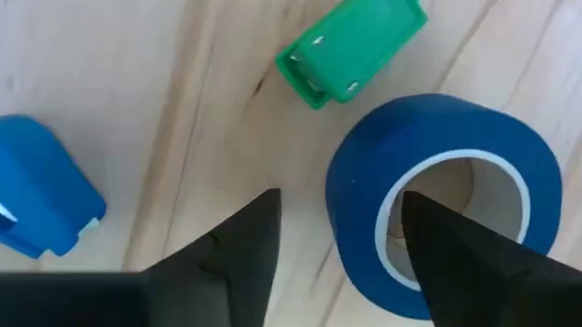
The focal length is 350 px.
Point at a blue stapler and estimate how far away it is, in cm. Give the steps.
Position in the image: (34, 201)
Endpoints: (36, 121), (36, 257)
Size in the image = 257 - 121 = 136 px
True size ≈ 3.5 cm
Depth = focal length × true size / size in the image = 350 × 3.5 / 136 = 9.0 cm
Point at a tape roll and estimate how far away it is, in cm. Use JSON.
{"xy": [429, 128], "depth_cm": 7.8}
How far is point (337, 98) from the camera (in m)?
0.074
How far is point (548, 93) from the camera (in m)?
0.104
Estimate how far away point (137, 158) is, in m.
0.097
